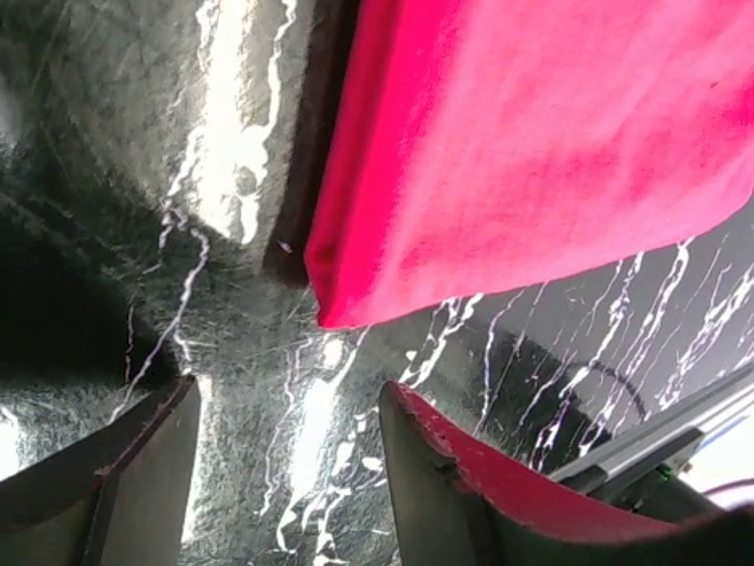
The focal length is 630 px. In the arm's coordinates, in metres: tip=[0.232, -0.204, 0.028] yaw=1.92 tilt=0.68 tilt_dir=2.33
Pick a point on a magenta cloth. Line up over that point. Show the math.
Magenta cloth: pixel (568, 94)
Spot straight below the gripper: (243, 356)
Error right in the picture: about 0.091 m
Error up in the picture: about 0.057 m
Picture right, in the arm's axes = (cos(yaw), sin(yaw)) = (cos(1.92), sin(1.92)) = (-0.342, 0.940)
Picture up, in the arm's axes = (-sin(yaw), cos(yaw)) = (-0.940, -0.342)
Move = error right * picture right + error up * picture up = 0.091 * (-0.342, 0.940) + 0.057 * (-0.940, -0.342) = (-0.085, 0.066) m
Goal = tip + move = (0.232, -0.204) + (-0.085, 0.066) = (0.147, -0.138) m
Distance to move = sqrt((-0.085)^2 + 0.066^2) = 0.108 m
Already lined up (within 0.02 m)? 0.108 >= 0.02, so no
